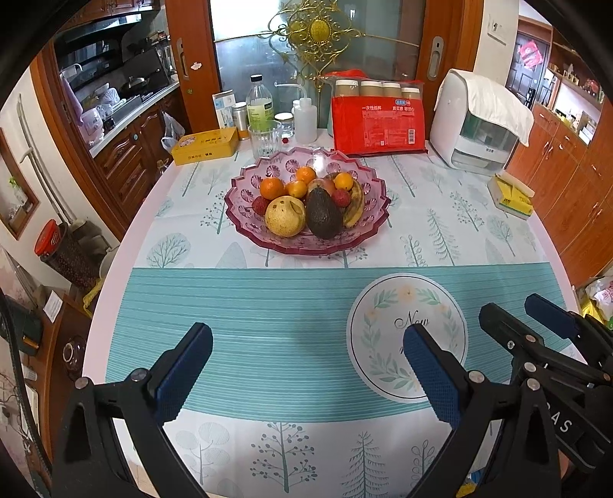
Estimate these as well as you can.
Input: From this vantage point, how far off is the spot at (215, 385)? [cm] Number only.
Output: 27.1
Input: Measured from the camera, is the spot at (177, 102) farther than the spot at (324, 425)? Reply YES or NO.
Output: YES
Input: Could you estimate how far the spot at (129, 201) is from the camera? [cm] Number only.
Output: 114.8
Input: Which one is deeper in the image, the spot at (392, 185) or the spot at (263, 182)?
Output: spot at (392, 185)
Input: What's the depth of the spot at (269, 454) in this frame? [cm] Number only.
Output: 22.0
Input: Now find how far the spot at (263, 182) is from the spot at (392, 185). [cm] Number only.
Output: 30.2
